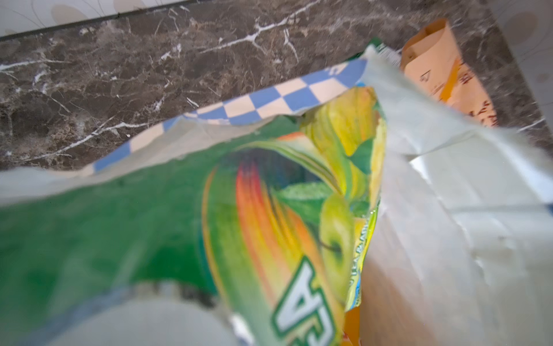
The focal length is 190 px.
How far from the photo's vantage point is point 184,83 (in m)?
0.349

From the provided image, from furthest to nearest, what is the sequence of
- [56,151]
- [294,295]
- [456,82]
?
[56,151] → [456,82] → [294,295]

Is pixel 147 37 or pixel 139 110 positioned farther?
pixel 147 37

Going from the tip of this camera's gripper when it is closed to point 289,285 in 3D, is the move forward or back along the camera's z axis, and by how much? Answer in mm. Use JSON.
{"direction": "back", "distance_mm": 46}

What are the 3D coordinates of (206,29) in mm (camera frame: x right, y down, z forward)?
(-128, -255, 368)

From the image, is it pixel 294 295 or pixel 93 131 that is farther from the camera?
pixel 93 131

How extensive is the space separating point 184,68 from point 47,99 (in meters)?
0.238

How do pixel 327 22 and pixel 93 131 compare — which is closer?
pixel 93 131

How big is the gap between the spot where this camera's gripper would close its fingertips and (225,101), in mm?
315

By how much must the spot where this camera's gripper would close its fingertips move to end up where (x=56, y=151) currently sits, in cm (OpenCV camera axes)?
(-36.0, -8.4, 22.7)

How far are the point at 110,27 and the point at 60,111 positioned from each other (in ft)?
0.557

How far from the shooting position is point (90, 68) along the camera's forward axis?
0.347m

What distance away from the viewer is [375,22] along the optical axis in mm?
385

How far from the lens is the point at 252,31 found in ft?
1.217

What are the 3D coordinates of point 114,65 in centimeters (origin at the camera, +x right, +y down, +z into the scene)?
(-28.8, -18.2, 35.0)

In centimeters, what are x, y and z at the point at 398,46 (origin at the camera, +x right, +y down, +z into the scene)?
(24.3, -23.1, 37.8)

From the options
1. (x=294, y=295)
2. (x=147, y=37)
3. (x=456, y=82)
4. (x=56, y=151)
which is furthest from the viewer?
(x=147, y=37)

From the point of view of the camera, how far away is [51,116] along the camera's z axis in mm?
330

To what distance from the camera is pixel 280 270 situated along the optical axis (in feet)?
0.157

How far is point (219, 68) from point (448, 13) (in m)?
0.474

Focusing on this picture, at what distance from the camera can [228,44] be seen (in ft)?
1.196

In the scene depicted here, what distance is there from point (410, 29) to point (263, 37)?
29.4 centimetres

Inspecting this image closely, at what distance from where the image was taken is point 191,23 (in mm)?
369

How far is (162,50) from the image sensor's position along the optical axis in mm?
358

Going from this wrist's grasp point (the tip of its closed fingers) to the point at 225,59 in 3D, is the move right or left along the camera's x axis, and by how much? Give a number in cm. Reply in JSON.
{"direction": "left", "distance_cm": 8.9}

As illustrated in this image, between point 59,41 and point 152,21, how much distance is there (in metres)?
0.167

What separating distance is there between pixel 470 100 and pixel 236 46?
0.401 metres
